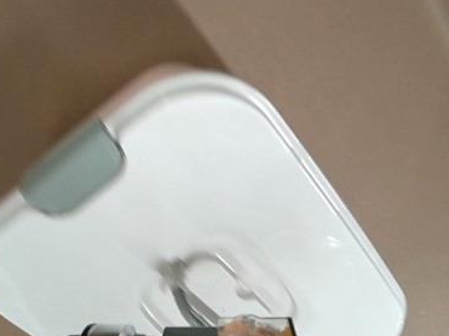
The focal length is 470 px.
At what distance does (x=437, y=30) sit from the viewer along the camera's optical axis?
0.451 meters

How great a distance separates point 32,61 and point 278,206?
0.787 ft

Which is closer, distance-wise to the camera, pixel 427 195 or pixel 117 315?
pixel 117 315

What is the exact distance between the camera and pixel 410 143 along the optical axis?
0.503 meters

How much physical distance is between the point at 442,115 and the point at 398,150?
0.056 m

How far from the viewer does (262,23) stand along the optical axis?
0.419 m

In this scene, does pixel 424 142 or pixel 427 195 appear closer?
pixel 424 142

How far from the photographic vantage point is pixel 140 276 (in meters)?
0.326

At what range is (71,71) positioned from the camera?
405 mm

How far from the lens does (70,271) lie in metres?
0.312

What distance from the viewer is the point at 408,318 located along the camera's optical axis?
0.634m

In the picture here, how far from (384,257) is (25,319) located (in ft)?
1.373

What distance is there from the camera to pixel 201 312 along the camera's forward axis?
336 millimetres

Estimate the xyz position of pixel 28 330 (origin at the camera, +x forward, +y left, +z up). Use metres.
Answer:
(0.328, 0.141, -0.117)

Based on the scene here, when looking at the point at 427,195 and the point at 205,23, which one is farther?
the point at 427,195

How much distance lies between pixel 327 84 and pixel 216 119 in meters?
0.206

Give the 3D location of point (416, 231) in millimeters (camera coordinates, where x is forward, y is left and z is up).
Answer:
(563, -232, -77)

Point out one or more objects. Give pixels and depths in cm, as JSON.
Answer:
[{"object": "box lid", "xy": [193, 177], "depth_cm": 29.9}]
